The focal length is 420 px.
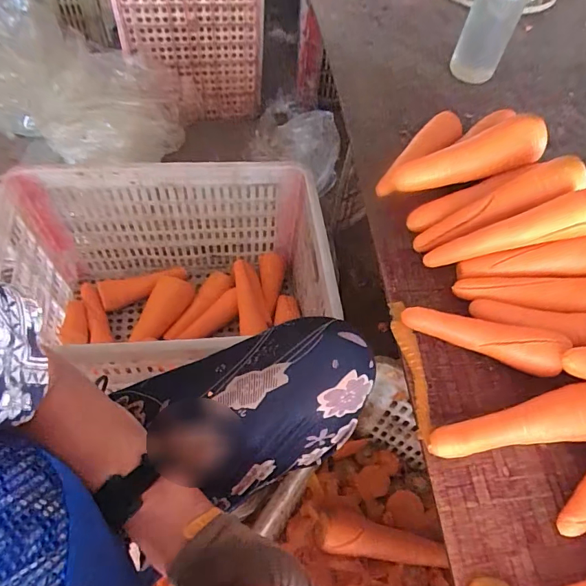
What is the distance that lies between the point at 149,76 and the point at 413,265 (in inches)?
35.34

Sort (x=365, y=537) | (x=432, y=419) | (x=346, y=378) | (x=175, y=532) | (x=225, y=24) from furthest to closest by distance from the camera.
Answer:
(x=225, y=24), (x=365, y=537), (x=432, y=419), (x=346, y=378), (x=175, y=532)

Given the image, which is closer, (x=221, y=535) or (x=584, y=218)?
(x=221, y=535)

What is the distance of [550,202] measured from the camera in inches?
20.87

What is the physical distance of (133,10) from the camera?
105.2 centimetres

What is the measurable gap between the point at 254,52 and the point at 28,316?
1.079m

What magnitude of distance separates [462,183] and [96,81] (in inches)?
37.57

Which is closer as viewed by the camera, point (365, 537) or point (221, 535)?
point (221, 535)

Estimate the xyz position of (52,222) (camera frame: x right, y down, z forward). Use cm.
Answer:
(-44.4, -12.4, 80.2)

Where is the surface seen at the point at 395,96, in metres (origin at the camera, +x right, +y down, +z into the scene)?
(0.183, -0.344, 0.824)

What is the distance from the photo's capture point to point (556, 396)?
0.439 metres

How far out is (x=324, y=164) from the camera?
108.3 centimetres

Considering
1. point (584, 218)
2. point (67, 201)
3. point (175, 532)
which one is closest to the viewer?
point (175, 532)

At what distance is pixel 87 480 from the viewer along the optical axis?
0.316m

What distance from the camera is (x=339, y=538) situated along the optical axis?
23.63 inches

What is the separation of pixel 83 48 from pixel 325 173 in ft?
2.179

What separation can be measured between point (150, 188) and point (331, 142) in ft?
1.552

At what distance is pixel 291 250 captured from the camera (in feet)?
3.015

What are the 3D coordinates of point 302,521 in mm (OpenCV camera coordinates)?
(16, 370, 643)

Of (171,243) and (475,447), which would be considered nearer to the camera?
(475,447)

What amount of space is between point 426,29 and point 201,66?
0.561m

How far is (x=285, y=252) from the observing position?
36.75 inches

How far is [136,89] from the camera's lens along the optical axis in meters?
1.123
